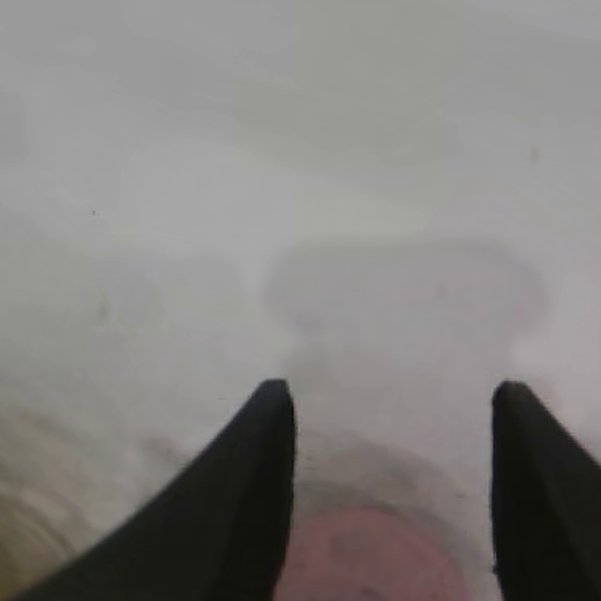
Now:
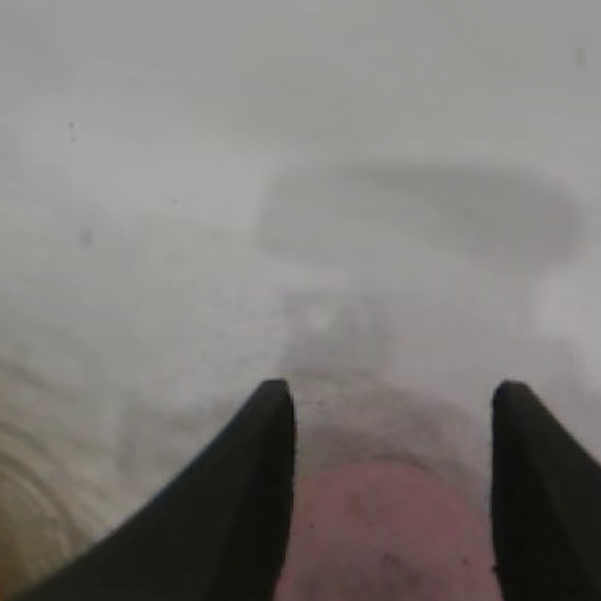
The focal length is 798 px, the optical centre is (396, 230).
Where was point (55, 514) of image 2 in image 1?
[68, 557]
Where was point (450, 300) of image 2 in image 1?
[425, 367]
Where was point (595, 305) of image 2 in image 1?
[551, 372]
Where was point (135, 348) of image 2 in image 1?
[146, 407]
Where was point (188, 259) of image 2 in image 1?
[196, 328]
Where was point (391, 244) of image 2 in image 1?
[374, 316]
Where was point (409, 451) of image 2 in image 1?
[387, 502]
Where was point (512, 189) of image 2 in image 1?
[480, 271]
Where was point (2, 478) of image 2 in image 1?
[22, 524]
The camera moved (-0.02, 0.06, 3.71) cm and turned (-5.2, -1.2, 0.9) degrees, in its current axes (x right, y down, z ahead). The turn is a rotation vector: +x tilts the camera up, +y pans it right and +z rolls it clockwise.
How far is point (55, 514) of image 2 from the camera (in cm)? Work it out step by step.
Match in image 1: (68, 557)
Lens distortion: small
With the camera's turn undone = (68, 557) rotated by (5.2, 1.2, -0.9) degrees = (102, 478)
Disparity in x = 102 - 55 = 47 px
Pixels from centre = 102 - 396 = -294 px
Depth = (focal length * move right - pixels from centre * move ahead) / disparity = (798 * (-0.02) - (-294) * 3.71) / 47 = (-15.96 - (-1090.74)) / 47 = 1074.78 / 47 = 22.9 cm
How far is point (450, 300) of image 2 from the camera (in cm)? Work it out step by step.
Match in image 1: (425, 367)
Lens distortion: small
With the camera's turn undone = (425, 367) rotated by (5.2, 1.2, -0.9) degrees = (443, 293)
Disparity in x = 443 - 450 = -7 px, too small to triangulate
Depth by eye ≈ 23.3 cm
